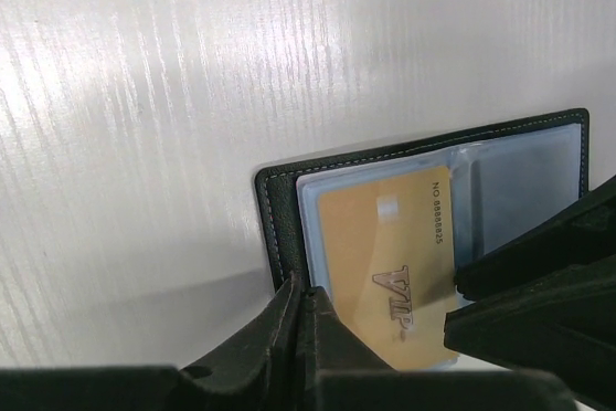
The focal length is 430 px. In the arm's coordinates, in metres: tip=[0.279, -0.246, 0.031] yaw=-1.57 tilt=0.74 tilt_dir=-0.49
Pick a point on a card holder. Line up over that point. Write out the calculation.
Card holder: at (512, 180)
Going straight down, the gripper lands at: (289, 282)
Error right in the image ≈ 0.096 m
Error up in the image ≈ 0.036 m
Image right, in the arm's axes = (cos(yaw), sin(yaw)) = (cos(-1.57), sin(-1.57)) = (0.001, -1.000)
Image up, in the arm's axes = (-sin(yaw), cos(yaw)) = (1.000, 0.001)
Move = error right * image right + error up * image up = 0.096 * (0.001, -1.000) + 0.036 * (1.000, 0.001) = (0.036, -0.096) m
Goal = tip + move = (0.279, -0.246) + (0.036, -0.096) = (0.315, -0.342) m
Length of the move = sqrt(0.036^2 + (-0.096)^2) = 0.103 m
Lined up already (within 0.02 m)? 0.103 >= 0.02, so no
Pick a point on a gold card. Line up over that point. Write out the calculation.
Gold card: at (388, 228)
Going straight down, the gripper lands at: (289, 282)
Error right in the image ≈ 0.035 m
Error up in the image ≈ 0.021 m
Image right, in the arm's axes = (cos(yaw), sin(yaw)) = (cos(-1.57), sin(-1.57)) = (0.001, -1.000)
Image up, in the arm's axes = (-sin(yaw), cos(yaw)) = (1.000, 0.001)
Move = error right * image right + error up * image up = 0.035 * (0.001, -1.000) + 0.021 * (1.000, 0.001) = (0.021, -0.035) m
Goal = tip + move = (0.279, -0.246) + (0.021, -0.035) = (0.300, -0.281) m
Length of the move = sqrt(0.021^2 + (-0.035)^2) = 0.041 m
Lined up already (within 0.02 m)? 0.041 >= 0.02, so no
